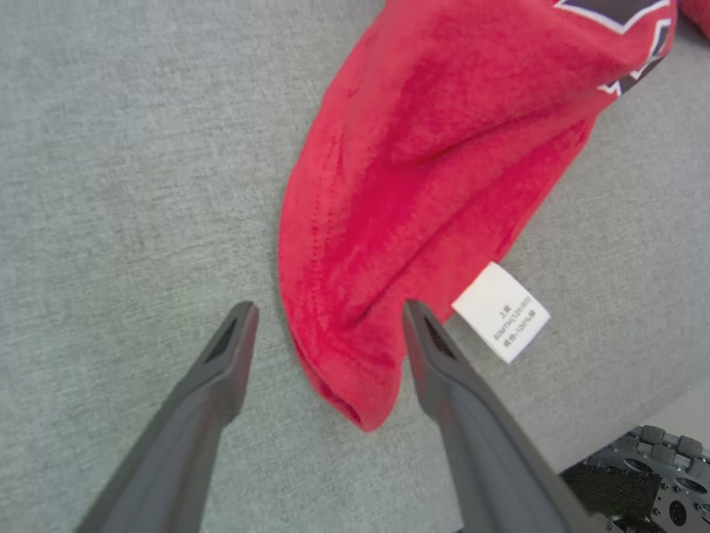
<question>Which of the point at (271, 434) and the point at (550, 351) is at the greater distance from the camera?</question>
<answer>The point at (550, 351).</answer>
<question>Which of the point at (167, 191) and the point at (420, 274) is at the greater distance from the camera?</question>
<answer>The point at (420, 274).</answer>
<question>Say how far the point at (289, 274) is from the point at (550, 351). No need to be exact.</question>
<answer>11 cm.</answer>
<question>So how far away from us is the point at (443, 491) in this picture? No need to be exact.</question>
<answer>13 cm.</answer>
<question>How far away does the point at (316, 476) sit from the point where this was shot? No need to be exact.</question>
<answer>12 cm.</answer>
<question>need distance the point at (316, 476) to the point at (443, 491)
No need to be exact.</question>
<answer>5 cm.</answer>
